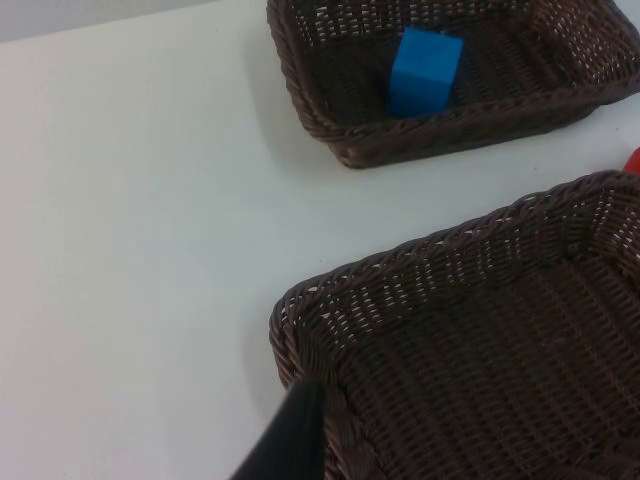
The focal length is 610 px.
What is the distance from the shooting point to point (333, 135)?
1.481ft

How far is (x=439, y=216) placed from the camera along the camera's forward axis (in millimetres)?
497

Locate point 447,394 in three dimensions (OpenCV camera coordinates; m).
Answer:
(0.082, 0.095, 0.409)

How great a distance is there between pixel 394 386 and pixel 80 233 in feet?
0.894

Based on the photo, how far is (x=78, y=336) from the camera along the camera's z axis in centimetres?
44.1

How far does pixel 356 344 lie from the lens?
424 mm

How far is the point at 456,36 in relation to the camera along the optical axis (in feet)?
1.934

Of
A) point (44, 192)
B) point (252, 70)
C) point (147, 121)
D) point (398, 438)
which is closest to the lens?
point (398, 438)

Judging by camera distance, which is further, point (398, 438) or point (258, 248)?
point (258, 248)

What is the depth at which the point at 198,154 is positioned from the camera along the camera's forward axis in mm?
533

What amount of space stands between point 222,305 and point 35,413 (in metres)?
0.141

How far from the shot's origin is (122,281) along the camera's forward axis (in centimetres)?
46.5

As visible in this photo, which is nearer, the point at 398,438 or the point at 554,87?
the point at 398,438

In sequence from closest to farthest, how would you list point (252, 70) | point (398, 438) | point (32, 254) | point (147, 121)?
1. point (398, 438)
2. point (32, 254)
3. point (147, 121)
4. point (252, 70)

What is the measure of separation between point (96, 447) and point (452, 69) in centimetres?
38.0

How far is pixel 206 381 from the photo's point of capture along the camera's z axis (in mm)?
423

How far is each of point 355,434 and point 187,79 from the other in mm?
372

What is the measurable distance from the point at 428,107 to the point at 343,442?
0.290m

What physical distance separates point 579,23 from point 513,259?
0.253 m

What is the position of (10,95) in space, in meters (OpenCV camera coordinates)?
(-0.288, -0.144, 0.570)

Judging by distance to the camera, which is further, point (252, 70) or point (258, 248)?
point (252, 70)

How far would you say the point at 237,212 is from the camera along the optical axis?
50.0 cm

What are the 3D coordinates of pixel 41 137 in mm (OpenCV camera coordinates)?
(-247, -100, 542)
